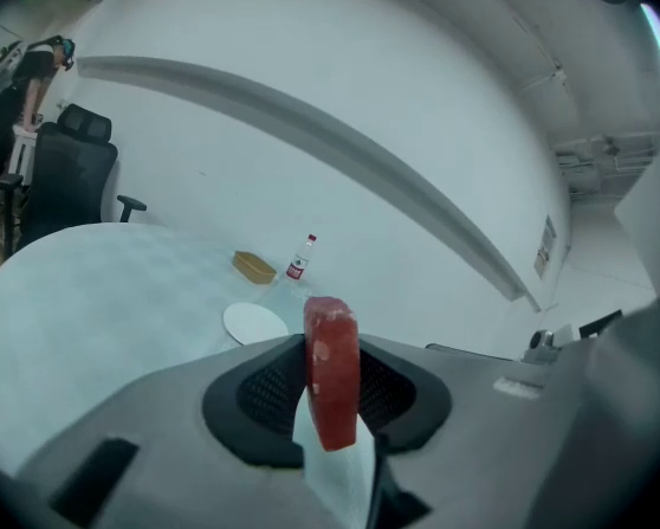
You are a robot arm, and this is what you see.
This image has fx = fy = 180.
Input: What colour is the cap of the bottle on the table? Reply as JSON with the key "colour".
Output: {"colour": "red"}
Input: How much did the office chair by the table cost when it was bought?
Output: Can't tell from the photo
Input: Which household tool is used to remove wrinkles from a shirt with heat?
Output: A clothes iron
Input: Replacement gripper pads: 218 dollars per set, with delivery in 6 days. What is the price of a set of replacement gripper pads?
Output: A set of replacement gripper pads costs 218 dollars.
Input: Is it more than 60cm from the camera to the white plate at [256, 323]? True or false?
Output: false
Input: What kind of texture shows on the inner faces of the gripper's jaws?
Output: A fine grid-like mesh
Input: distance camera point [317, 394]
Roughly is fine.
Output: Depth: 8cm.
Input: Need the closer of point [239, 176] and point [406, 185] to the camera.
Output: I'd say point [239, 176].
